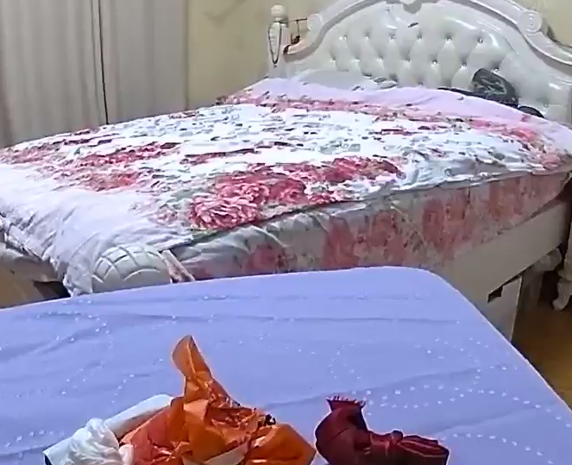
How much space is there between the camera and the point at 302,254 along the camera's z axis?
79.5cm

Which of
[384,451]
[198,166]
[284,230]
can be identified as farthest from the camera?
[198,166]

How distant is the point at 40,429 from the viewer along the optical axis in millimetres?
292

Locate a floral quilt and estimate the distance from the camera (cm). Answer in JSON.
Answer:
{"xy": [264, 174], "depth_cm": 89.0}

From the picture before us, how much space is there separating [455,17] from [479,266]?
145.8 cm

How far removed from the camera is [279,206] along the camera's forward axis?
2.588 ft

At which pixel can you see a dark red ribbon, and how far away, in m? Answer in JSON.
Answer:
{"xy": [380, 449], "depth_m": 0.245}

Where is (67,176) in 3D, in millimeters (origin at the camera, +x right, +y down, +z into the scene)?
(-441, -133, 1024)

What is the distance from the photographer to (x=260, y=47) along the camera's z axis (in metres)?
3.179

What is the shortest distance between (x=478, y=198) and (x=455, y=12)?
1.437 meters

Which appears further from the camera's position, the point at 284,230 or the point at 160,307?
the point at 284,230

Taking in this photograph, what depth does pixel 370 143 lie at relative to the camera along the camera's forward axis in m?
1.206

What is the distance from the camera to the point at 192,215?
2.338 feet

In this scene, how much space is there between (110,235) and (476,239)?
0.880 m

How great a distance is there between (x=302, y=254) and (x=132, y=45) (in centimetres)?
266.4

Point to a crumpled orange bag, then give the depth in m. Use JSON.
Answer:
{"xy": [229, 447], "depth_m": 0.192}

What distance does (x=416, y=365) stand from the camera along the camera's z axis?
1.135ft

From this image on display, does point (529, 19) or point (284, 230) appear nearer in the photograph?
point (284, 230)

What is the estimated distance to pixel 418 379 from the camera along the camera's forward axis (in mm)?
328

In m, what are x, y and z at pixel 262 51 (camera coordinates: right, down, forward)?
(-0.141, -1.142, 3.176)
